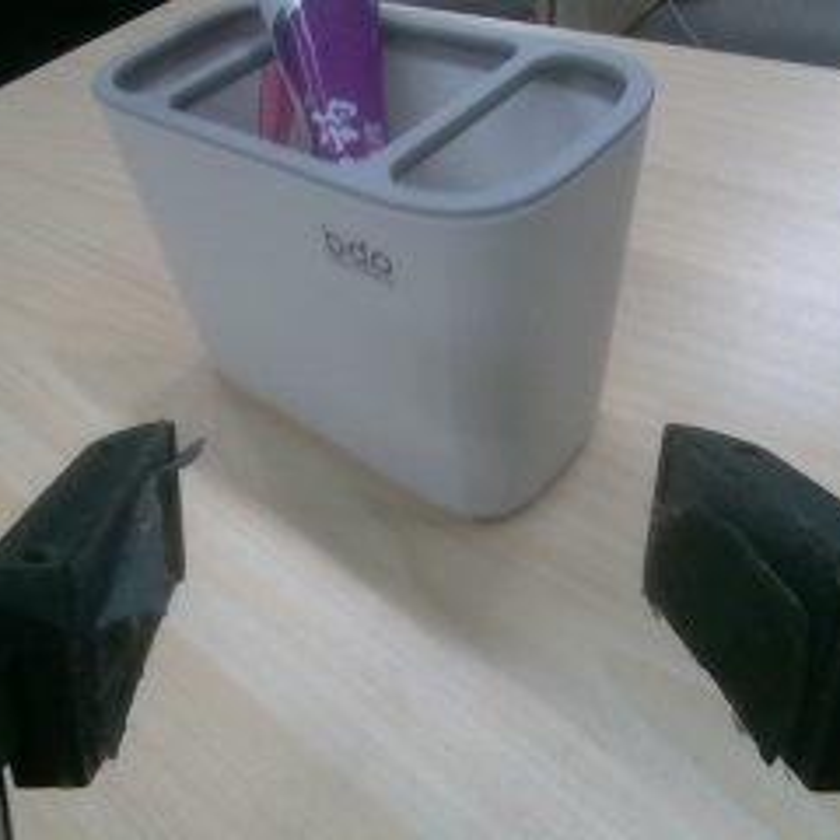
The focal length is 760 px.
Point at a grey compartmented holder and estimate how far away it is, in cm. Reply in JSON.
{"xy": [400, 274], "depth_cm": 16.9}
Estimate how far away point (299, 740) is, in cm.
20.0
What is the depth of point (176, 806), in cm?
19.3
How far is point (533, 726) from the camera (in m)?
0.194
